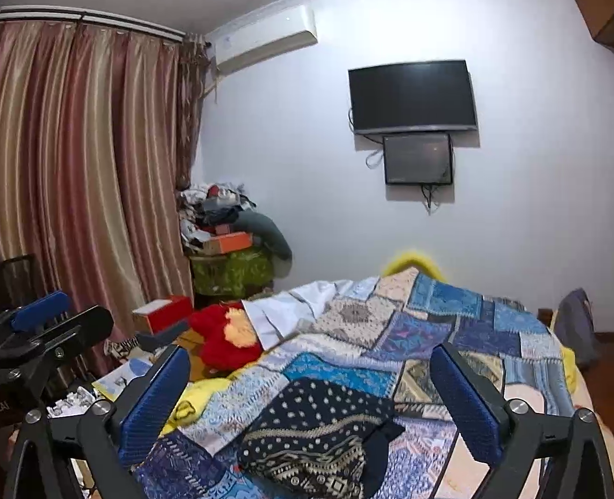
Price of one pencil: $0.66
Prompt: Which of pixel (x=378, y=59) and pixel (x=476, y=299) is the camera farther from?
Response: Pixel (x=378, y=59)

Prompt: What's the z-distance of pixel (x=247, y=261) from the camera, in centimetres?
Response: 185.4 cm

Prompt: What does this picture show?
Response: It shows a cluttered bedroom with a bed under a patchwork-patterned cover, long striped curtains, screens and an air conditioner on the wall, and a gripper's jaws in the foreground.

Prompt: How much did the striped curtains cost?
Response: I can't tell the price of the curtains from the photo.

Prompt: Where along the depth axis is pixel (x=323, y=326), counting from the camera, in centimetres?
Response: 86.5 cm

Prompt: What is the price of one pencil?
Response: $0.66

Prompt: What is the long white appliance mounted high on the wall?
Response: It is an air conditioner.

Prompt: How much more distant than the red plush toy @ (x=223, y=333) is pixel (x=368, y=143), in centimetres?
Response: 89.8 cm

